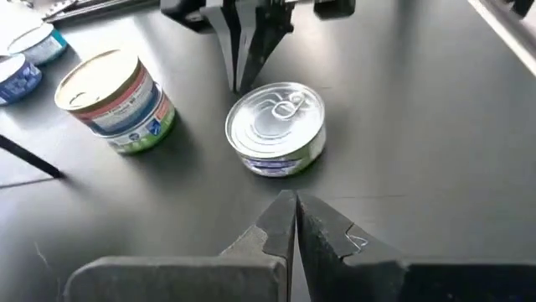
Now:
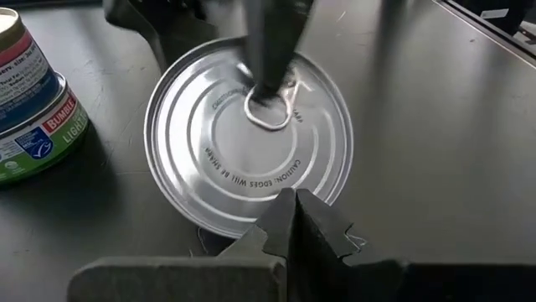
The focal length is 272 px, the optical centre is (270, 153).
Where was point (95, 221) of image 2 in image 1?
[194, 167]
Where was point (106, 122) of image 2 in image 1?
[183, 107]
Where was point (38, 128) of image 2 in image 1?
[154, 118]
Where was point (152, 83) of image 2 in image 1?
[207, 77]
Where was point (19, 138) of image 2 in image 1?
[147, 125]
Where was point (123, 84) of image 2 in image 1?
[188, 79]
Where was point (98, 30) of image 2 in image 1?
[159, 35]
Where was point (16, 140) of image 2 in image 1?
[145, 126]
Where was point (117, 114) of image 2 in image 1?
[190, 102]
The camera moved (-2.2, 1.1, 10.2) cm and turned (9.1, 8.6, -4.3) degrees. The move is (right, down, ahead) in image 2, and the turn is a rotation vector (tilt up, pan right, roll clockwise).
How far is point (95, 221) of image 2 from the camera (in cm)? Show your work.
Match in image 1: (194, 167)
Lens distortion: small
Without the rotation = (194, 167) rotated by (-9.1, -8.6, 4.3) degrees = (143, 205)
Disparity in x = 143 − 95 = 48 px
Pixels from centre = 143 − 270 = -127 px
Depth = (focal length × move right − pixels from centre × move ahead) ÷ disparity = (272 × (-2.2) − (-127) × 10.2) ÷ 48 = (-598.4 − (-1295.4)) ÷ 48 = 697 ÷ 48 = 14.5 cm
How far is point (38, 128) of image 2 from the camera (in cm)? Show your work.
Match in image 1: (154, 118)
Lens distortion: small
Without the rotation = (154, 118) rotated by (-9.1, -8.6, 4.3) degrees = (105, 150)
Disparity in x = 105 − 38 = 67 px
Pixels from centre = 105 − 270 = -165 px
Depth = (focal length × move right − pixels from centre × move ahead) ÷ disparity = (272 × (-2.2) − (-165) × 10.2) ÷ 67 = (-598.4 − (-1683)) ÷ 67 = 1084.6 ÷ 67 = 16.2 cm
